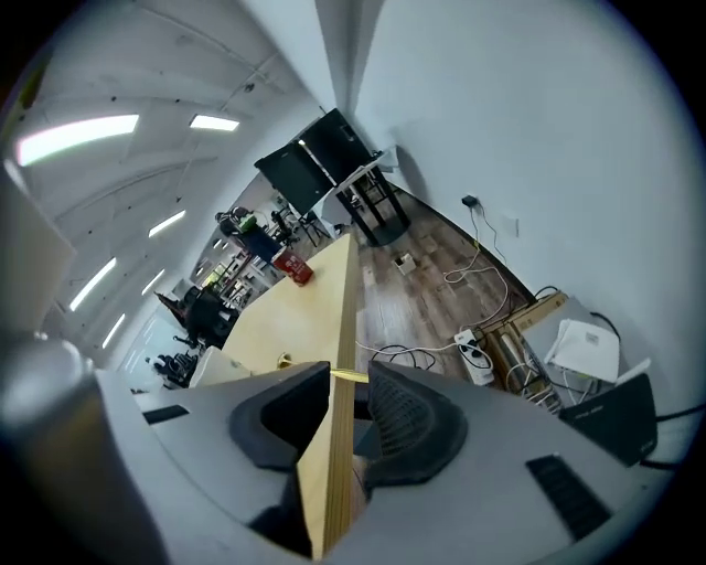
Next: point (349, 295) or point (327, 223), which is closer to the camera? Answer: point (349, 295)
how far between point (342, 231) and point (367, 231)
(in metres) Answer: 1.1 m
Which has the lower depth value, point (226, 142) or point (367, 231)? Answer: point (367, 231)
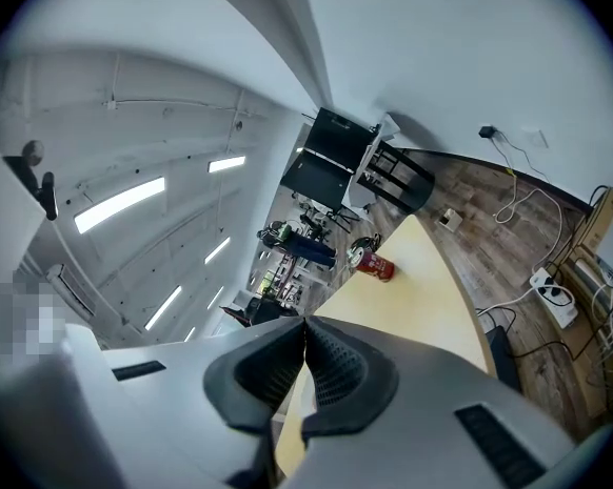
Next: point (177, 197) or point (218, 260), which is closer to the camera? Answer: point (177, 197)
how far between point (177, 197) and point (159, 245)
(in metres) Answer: 1.2 m
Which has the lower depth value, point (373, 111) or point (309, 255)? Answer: point (373, 111)
